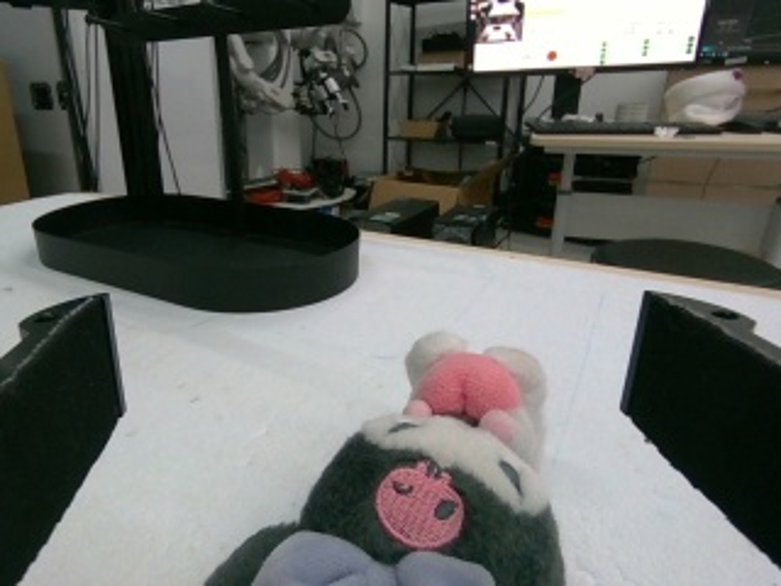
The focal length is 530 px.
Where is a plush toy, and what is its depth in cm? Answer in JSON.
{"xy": [474, 387], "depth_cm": 15.4}
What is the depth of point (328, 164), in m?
3.447
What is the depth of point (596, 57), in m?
1.465
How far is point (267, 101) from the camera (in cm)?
281.4
